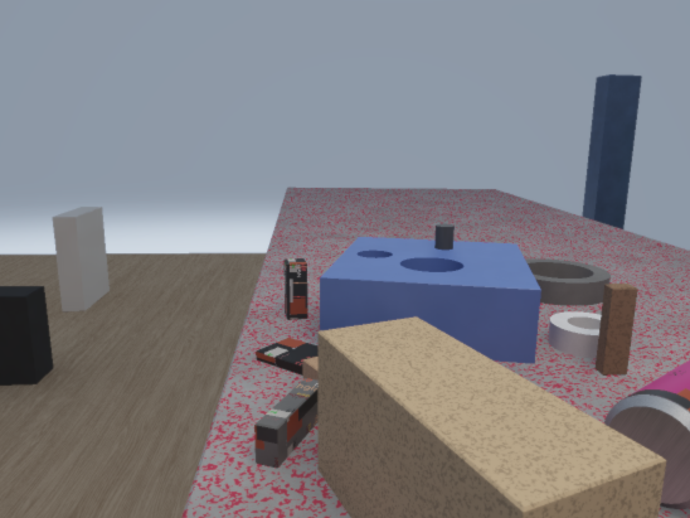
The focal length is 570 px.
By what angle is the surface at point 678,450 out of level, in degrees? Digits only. 90
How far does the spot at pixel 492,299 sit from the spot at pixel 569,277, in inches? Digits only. 10.6
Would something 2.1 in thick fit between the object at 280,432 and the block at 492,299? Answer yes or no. Yes
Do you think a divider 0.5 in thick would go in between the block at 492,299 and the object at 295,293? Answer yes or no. Yes
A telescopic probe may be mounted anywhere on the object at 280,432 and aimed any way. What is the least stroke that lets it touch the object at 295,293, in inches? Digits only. 6.9
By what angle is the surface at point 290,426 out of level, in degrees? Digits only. 89
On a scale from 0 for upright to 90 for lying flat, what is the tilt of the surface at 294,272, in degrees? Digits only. 0
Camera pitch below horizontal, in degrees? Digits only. 13
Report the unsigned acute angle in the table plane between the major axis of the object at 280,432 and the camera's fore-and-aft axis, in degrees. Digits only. 21
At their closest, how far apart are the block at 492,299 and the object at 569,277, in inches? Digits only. 0.3
